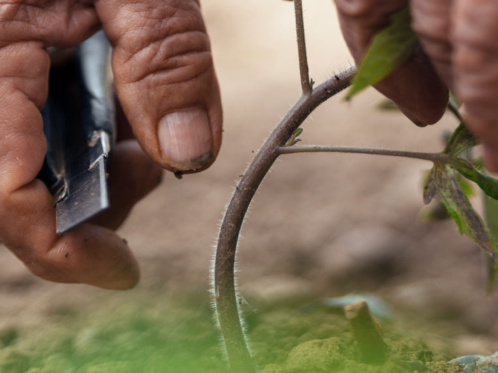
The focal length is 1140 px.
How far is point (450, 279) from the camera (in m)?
0.474
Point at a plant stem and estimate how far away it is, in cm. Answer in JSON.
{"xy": [239, 213], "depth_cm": 31.5}
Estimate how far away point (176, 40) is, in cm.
34.4
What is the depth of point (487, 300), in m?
0.458
